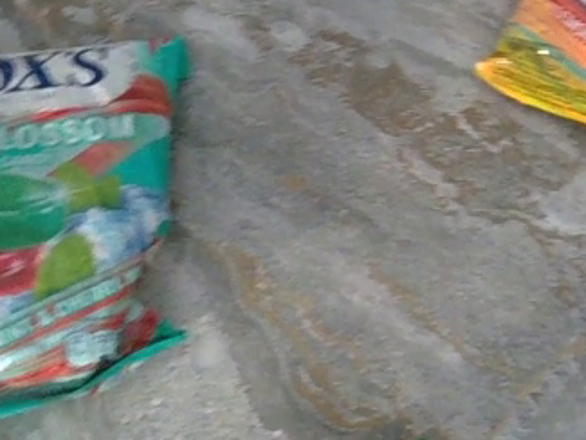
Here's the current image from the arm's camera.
> Please determine how far apart the spot at [329, 60] and the teal packet @ [6, 233] are.
14.6 centimetres.
> What's the distance between the spot at [550, 228] and the spot at [76, 298]?
17.9 centimetres.
> Where along the depth axis is the teal packet @ [6, 233], counting from the camera?
24.6 centimetres.
> Need depth of the spot at [393, 53] from the camera.
29.6 centimetres.
